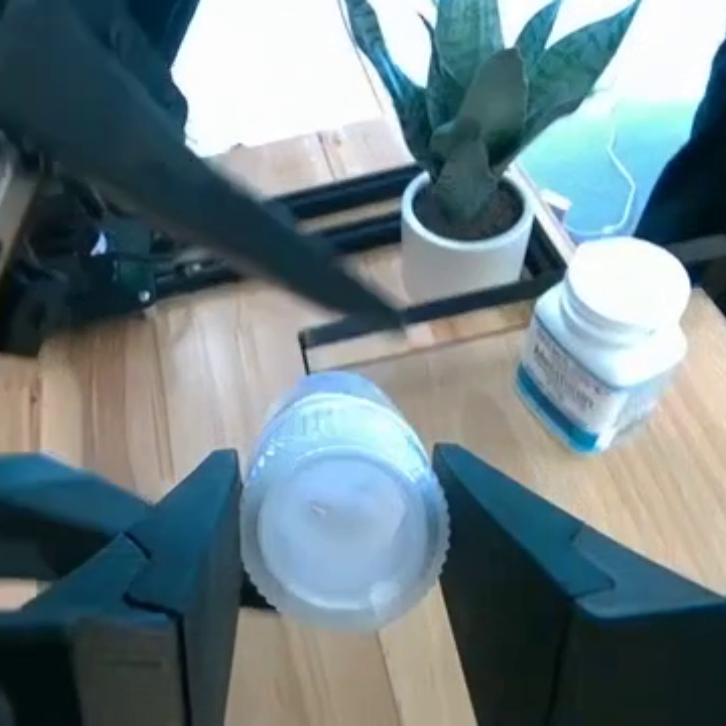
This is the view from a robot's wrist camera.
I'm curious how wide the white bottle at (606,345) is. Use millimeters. 54 mm.
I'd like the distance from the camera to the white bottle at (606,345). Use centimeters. 22.8 cm.
